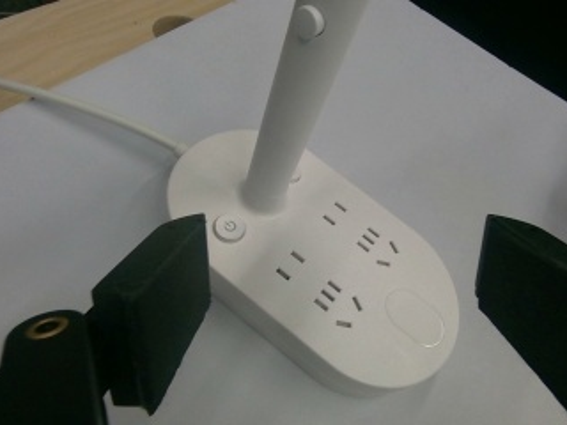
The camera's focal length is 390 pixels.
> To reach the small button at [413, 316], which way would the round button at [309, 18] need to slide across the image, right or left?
right
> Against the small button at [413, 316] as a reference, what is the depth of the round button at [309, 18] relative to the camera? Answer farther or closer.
closer
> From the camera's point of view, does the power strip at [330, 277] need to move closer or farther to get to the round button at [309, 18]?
closer
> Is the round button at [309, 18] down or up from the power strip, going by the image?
up
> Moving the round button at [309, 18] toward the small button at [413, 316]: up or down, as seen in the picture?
down
